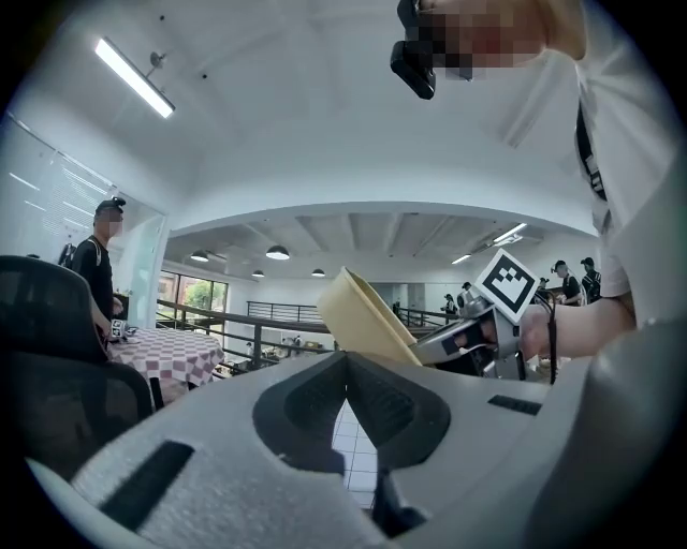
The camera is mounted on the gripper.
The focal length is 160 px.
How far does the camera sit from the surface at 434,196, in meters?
approx. 1.449 meters
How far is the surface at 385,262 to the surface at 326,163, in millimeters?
approx. 6182 millimeters
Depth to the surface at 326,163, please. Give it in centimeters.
approx. 171.2 centimeters
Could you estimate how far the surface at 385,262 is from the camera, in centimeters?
approx. 746.0 centimeters
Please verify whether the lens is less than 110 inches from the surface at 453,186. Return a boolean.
true
